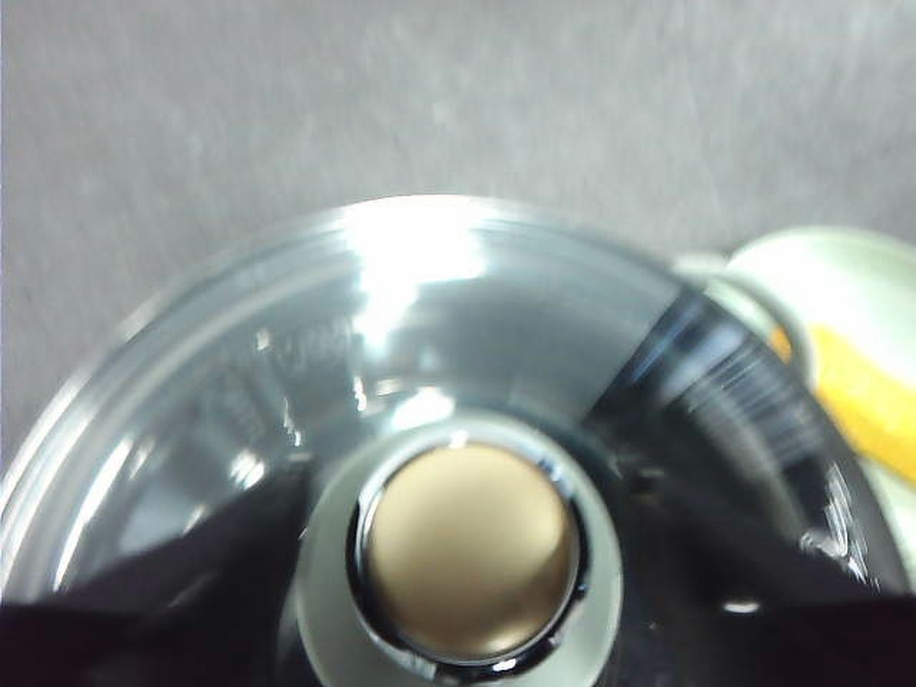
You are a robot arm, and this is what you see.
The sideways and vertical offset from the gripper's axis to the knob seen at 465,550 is 0.0cm left and 0.9cm down.
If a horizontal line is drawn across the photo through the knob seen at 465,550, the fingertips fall above it.
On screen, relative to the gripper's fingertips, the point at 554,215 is higher.
